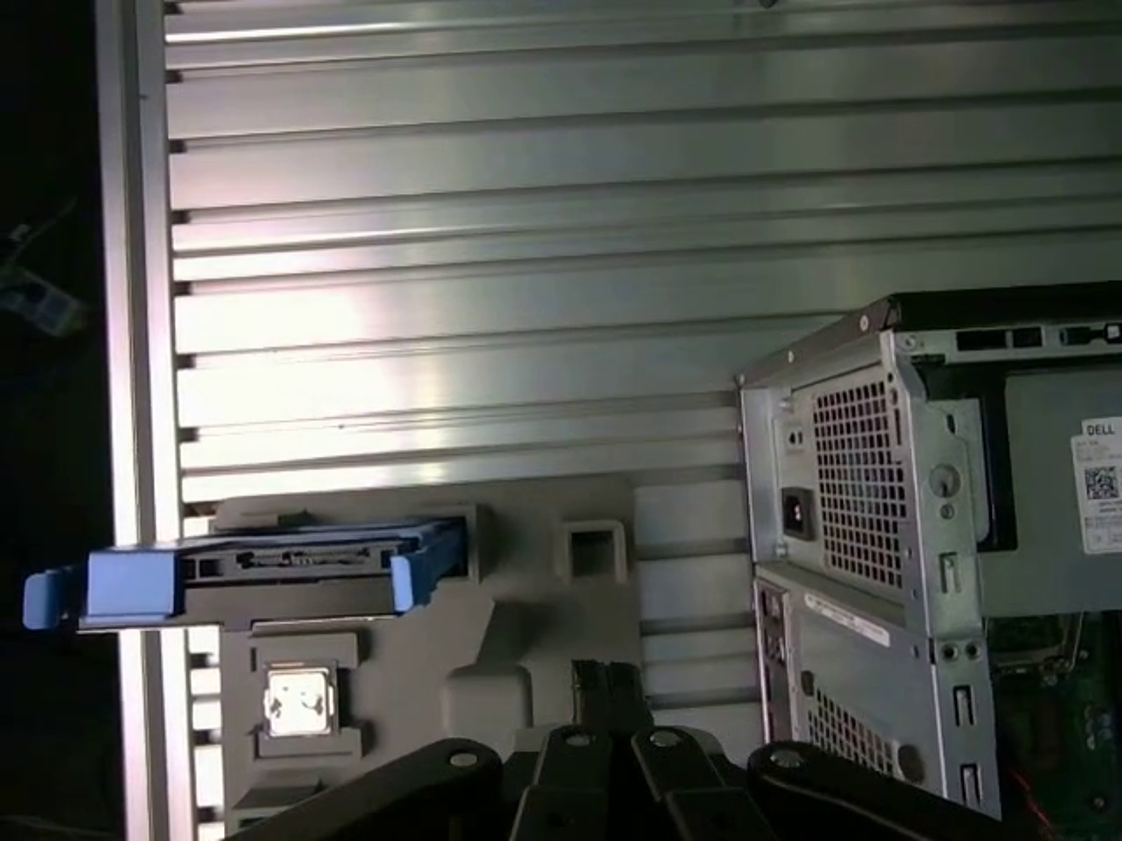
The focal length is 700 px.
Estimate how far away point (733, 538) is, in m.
0.373
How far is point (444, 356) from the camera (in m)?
0.375
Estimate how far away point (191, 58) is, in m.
0.380
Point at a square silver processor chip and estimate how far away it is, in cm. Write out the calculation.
Pixel: (298, 692)
Endpoints: (263, 702), (333, 702)
Size in pixels = 333 − 263 = 70 px
Actual size ≈ 3.5 cm
Distance from the camera = focal length × actual size / size in pixels = 700 × 3.5 / 70 = 35.0 cm
